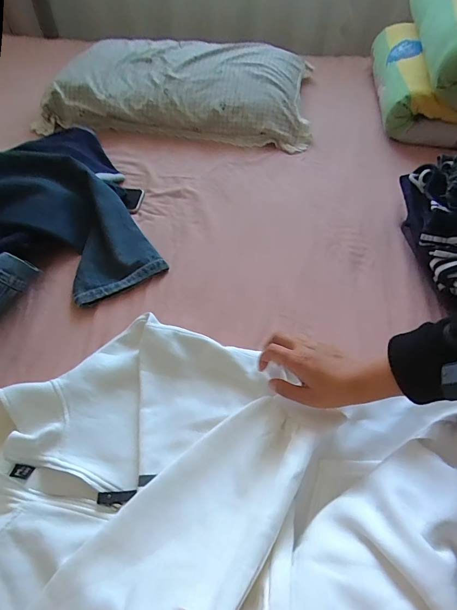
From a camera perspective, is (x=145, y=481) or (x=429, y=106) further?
(x=429, y=106)

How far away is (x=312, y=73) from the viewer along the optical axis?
1183 mm

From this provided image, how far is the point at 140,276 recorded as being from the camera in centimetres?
62.1

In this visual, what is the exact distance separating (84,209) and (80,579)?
1.867 feet

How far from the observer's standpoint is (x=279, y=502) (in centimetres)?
35.0

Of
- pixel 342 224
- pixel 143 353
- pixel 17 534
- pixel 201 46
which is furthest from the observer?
pixel 201 46

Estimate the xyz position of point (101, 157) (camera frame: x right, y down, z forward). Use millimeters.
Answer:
(-310, -361, 873)

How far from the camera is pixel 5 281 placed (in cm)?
56.3

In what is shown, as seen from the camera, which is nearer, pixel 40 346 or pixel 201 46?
pixel 40 346

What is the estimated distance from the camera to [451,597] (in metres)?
0.254

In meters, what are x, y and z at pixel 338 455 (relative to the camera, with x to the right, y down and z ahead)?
(0.137, 0.189, 0.446)

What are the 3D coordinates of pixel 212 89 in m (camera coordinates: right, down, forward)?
(-0.040, -0.561, 0.928)

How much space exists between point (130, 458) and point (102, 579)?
122 millimetres

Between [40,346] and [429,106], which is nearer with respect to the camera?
[40,346]

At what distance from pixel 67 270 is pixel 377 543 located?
1.973ft

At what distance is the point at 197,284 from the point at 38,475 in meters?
0.360

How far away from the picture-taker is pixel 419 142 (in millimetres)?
955

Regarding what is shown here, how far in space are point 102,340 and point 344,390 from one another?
36.9cm

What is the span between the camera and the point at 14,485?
411 mm

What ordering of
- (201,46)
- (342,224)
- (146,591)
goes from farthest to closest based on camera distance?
1. (201,46)
2. (342,224)
3. (146,591)

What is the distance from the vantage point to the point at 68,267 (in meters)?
0.649

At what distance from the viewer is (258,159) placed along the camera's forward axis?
0.883 m

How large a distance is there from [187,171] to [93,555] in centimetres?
74.9
